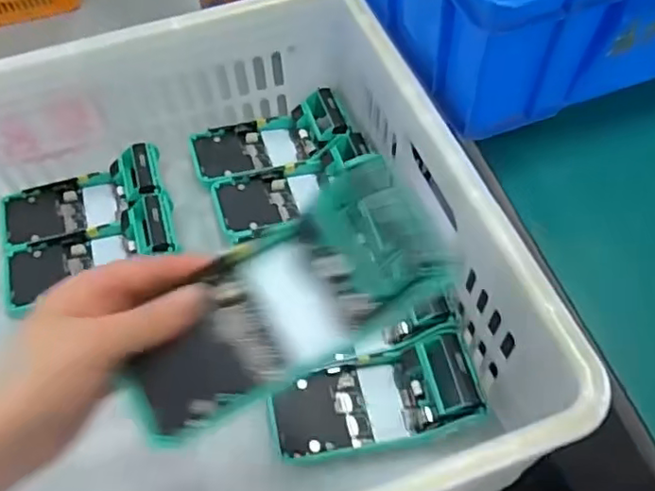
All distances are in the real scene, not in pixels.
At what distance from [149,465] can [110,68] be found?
362mm

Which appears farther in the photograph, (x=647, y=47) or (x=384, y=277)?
(x=647, y=47)

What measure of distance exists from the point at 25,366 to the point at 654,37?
0.551 meters

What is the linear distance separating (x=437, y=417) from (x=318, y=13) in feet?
1.295

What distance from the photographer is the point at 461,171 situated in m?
0.437

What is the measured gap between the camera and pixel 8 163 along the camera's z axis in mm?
608

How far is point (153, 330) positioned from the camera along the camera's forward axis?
300mm

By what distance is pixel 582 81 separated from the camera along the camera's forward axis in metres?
0.539

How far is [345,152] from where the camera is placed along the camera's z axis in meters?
0.618

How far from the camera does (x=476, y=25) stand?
1.465 feet

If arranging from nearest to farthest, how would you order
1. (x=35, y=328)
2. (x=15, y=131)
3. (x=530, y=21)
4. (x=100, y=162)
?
(x=35, y=328) < (x=530, y=21) < (x=15, y=131) < (x=100, y=162)

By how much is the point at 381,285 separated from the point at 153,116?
1.362 feet

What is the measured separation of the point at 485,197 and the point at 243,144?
327mm

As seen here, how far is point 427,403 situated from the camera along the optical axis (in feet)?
1.592

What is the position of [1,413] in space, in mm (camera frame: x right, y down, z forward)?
(-145, 74, 260)

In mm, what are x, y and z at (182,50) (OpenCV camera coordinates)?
(-138, -186, 560)

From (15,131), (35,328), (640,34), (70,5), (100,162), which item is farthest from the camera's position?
(70,5)

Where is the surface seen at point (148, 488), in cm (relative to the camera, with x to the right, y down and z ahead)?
(-15.0, 20.4, 49.4)

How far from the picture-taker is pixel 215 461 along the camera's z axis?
511 millimetres

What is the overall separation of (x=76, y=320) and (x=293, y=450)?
0.817 feet

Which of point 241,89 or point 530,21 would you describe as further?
point 241,89

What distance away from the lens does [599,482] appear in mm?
794

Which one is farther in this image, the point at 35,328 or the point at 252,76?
the point at 252,76
